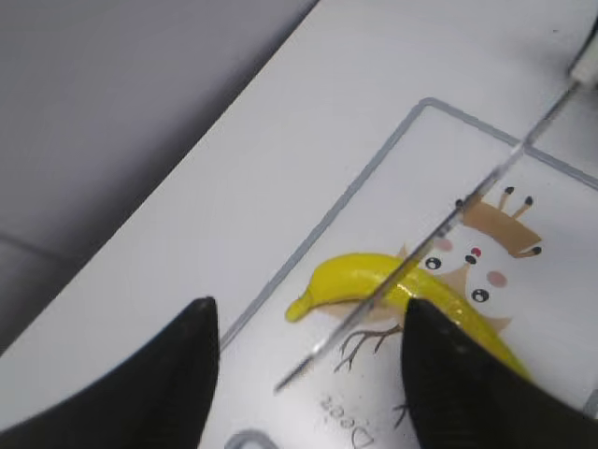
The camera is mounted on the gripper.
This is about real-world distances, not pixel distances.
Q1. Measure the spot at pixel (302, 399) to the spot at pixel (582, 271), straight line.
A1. Approx. 0.218 m

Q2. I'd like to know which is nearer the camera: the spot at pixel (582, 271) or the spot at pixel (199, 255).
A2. The spot at pixel (582, 271)

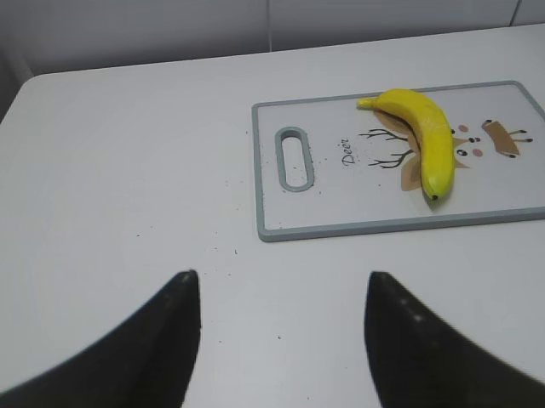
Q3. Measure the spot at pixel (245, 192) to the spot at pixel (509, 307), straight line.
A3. Approx. 0.275 m

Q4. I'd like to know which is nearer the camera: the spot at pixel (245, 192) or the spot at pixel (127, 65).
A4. The spot at pixel (245, 192)

